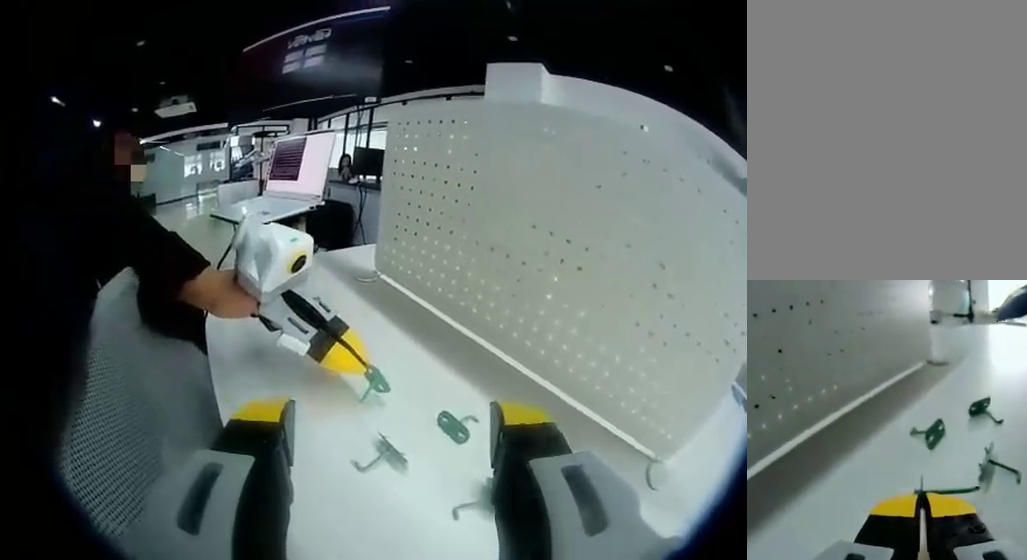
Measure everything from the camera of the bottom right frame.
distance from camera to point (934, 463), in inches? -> 7.9 inches.
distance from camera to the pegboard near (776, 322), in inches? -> 7.6 inches.
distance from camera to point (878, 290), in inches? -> 12.3 inches.
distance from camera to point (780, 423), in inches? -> 9.2 inches.
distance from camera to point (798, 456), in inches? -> 9.4 inches.
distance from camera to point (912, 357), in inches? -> 18.2 inches.
